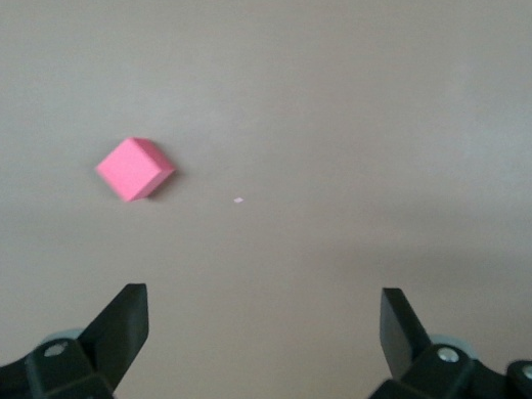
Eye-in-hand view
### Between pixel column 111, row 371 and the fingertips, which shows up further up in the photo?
The fingertips are further up in the photo.

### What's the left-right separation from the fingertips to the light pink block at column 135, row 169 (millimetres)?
Just about 184 millimetres left.

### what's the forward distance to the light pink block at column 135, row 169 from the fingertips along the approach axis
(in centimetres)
Approx. 34 centimetres.

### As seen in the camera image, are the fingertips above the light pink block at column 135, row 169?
No.

